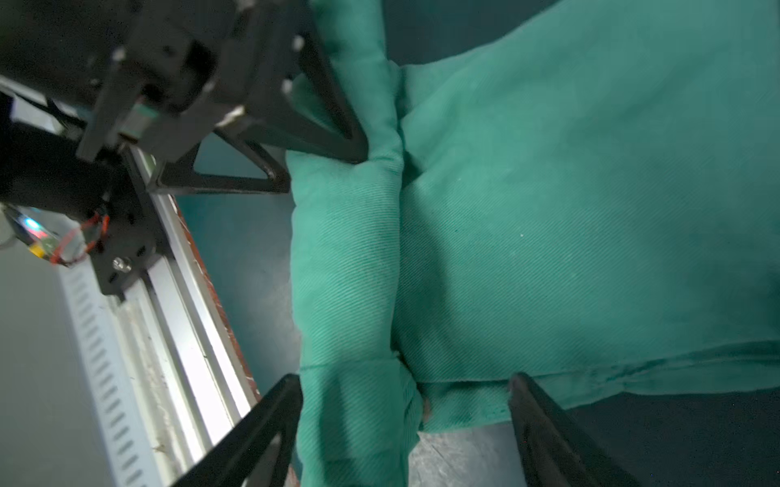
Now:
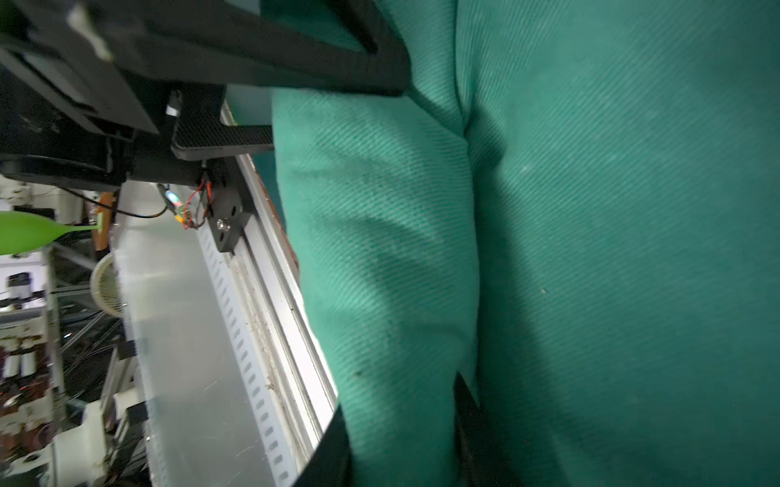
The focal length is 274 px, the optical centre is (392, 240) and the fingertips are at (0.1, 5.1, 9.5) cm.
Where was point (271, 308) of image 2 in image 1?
[174, 358]
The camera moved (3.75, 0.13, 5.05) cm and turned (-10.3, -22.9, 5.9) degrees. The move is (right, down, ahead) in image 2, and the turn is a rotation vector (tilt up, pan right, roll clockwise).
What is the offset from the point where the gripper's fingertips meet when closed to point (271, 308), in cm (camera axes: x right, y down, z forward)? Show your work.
Same point in image 1: (174, 358)
Lens distortion: small
With the camera's turn undone = (174, 358) rotated by (10.3, 22.9, -5.9) degrees = (329, 299)
Disparity in x = 329 - 271 = 58 px
Pixels from centre = 329 - 392 = -63 px
Depth = (focal length * move right - pixels from centre * move ahead) / disparity = (274 * 3.75 - (-63) * 5.05) / 58 = (1027.5 - (-318.15)) / 58 = 1345.65 / 58 = 23.2 cm
Right of the camera: about -10.3 cm
Down from the camera: about 5.5 cm
From the fingertips = (right, down, depth) - fingertips = (-10.3, 5.5, 23.2) - (0.1, 5.1, 9.5) = (-10.4, 0.4, 13.7) cm
Between the fingers? no
